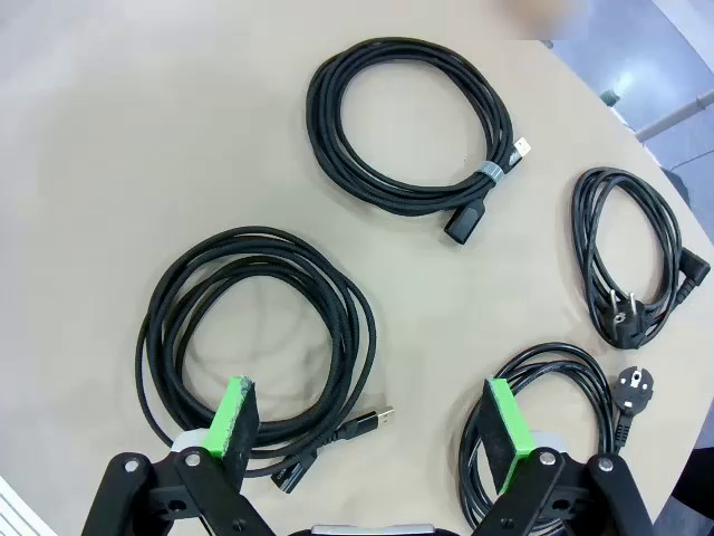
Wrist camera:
Given 6 inches, is the surface at (415, 185) nearer the camera than that?
(A) Yes
(B) No
B
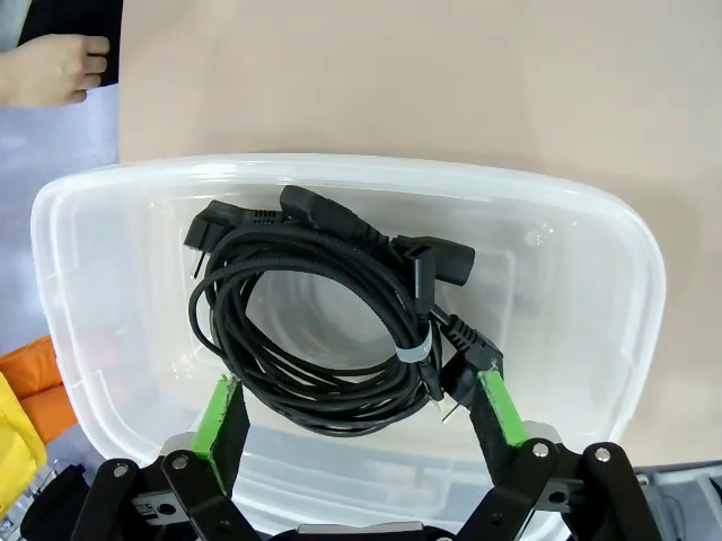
Given 5 inches, is the surface at (359, 348) nearer the camera than that?
(A) No
(B) Yes
A
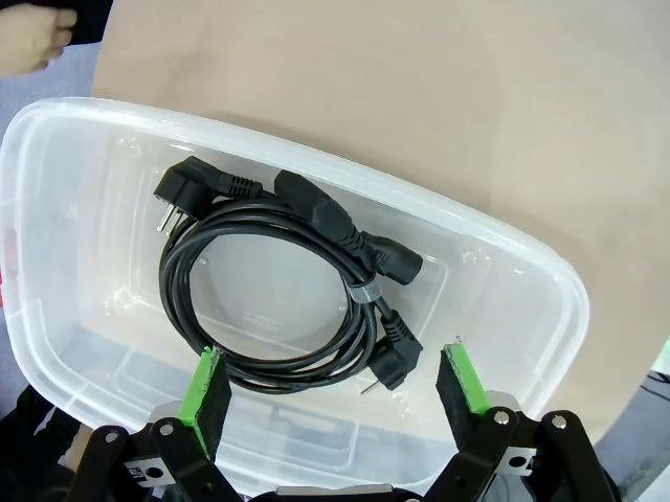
Given 5 inches, is the surface at (526, 198) nearer the camera than that?
(A) No
(B) Yes
A
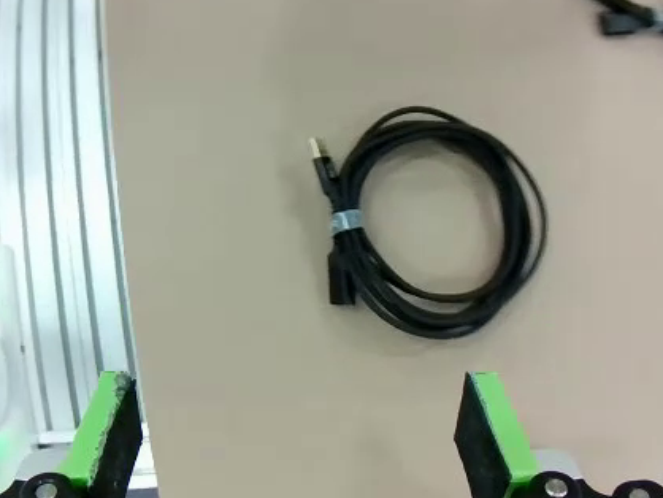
Given 6 inches, is the surface at (199, 197) nearer the camera than that?
(A) Yes
(B) No
B
